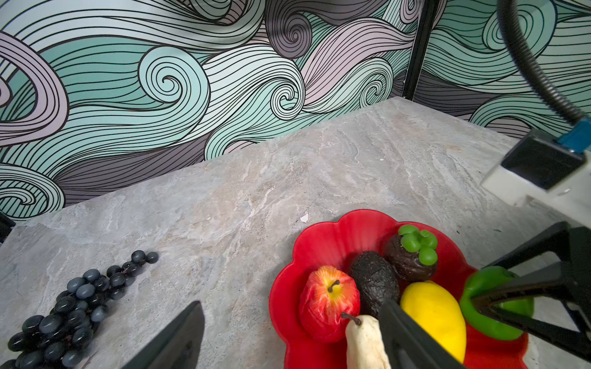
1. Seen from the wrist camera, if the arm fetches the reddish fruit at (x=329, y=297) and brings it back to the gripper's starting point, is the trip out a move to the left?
No.
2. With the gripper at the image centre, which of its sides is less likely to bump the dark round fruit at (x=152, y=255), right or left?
Right.
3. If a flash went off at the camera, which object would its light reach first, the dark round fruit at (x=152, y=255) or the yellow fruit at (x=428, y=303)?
The yellow fruit.
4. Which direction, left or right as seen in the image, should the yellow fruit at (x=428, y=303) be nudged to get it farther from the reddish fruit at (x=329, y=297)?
Right.
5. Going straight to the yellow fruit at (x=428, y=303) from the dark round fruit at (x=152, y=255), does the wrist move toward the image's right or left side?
Right.
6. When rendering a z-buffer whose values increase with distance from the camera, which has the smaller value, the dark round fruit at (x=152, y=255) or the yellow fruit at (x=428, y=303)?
The yellow fruit.
